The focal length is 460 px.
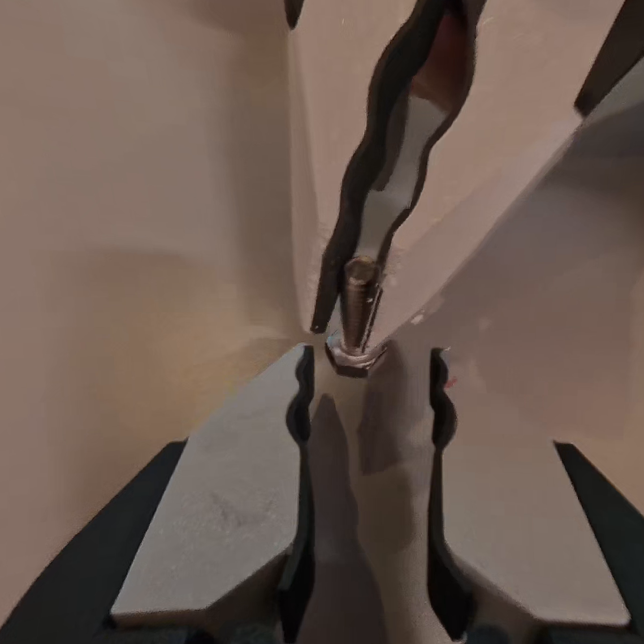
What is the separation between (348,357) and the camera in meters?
0.131

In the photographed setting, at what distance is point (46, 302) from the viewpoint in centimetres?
19.1

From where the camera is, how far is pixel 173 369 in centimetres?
17.7

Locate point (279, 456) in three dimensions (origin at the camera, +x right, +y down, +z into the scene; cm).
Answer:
(-0.8, 2.7, 8.8)

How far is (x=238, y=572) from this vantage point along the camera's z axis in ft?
0.213

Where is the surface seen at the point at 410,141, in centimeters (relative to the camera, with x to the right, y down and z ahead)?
(4.5, -8.5, 23.3)

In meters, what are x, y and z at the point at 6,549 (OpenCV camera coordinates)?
(-0.100, 0.074, 0.148)

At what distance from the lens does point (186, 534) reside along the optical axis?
7.2 cm

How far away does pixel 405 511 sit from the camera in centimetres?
15.0

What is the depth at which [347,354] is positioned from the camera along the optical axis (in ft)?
0.423

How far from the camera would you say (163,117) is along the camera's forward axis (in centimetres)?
23.7

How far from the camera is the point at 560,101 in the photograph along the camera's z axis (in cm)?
9.0

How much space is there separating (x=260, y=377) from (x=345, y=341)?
0.023 metres

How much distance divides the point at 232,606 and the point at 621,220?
0.233 m
